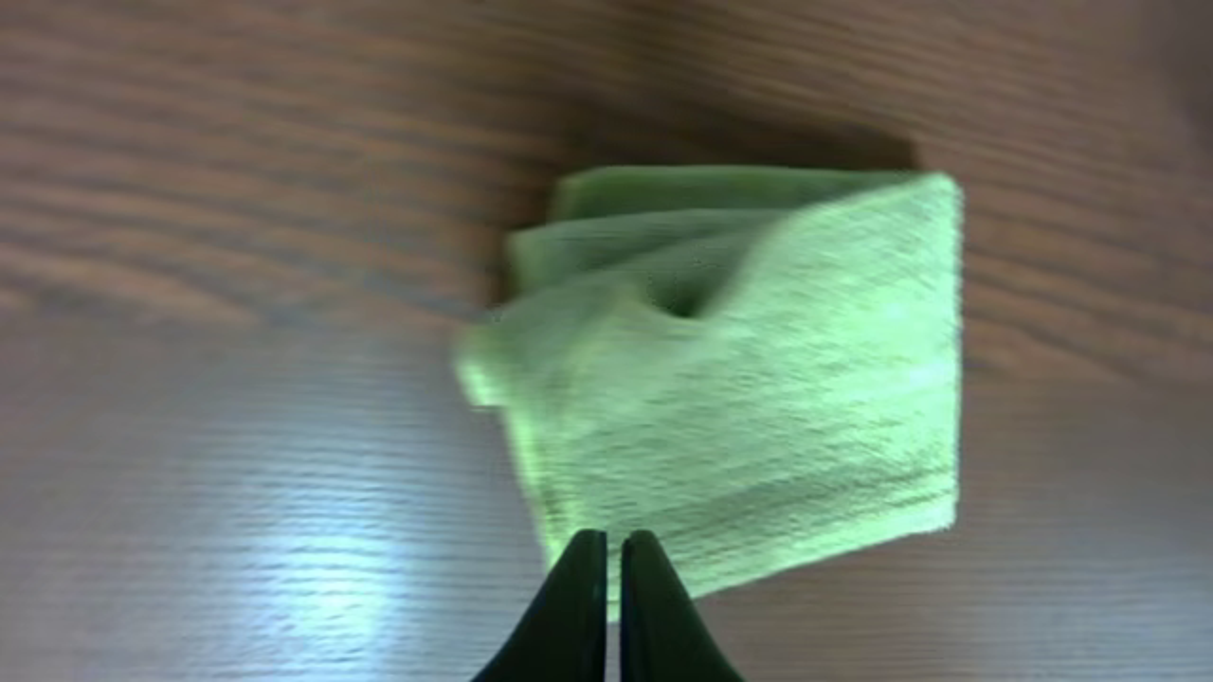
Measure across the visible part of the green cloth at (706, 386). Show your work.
Physical span ≈ 14.1 cm
Edges: (705, 592), (709, 167)
Span in the image = √((709 - 705)² + (592 - 167)²) = 425 px
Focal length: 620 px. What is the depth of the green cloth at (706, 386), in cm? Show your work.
Distance from the camera = focal length · physical span / span in the image = 620 · 14.1 / 425 = 20.6 cm
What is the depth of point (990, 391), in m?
0.25
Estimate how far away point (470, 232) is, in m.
0.20
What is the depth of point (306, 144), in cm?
18.9
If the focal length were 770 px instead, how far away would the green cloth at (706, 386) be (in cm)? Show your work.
Distance from the camera = focal length · physical span / span in the image = 770 · 14.1 / 425 = 25.5 cm
